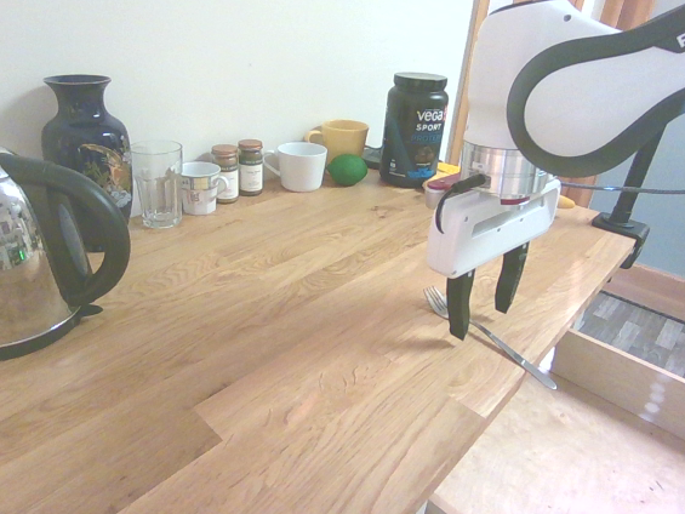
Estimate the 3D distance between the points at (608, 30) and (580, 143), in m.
0.139
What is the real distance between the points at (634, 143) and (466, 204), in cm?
15.4
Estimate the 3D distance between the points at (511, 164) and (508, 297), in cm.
20.1
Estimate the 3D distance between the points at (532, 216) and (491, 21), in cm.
22.3
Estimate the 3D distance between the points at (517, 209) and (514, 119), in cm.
17.5
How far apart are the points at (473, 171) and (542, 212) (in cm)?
13.0
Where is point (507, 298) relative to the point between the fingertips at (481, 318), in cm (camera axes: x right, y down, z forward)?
3.6, -2.2, 1.1
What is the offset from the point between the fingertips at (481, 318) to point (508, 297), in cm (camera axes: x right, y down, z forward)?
3.6, -2.4, 0.9
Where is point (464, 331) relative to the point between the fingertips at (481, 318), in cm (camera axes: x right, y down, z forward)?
-3.3, 0.8, -3.7
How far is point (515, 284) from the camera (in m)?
0.579
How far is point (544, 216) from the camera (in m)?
0.557
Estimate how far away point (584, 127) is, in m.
0.327
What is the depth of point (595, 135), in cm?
32.6
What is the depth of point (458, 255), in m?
0.468
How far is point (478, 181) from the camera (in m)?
0.475
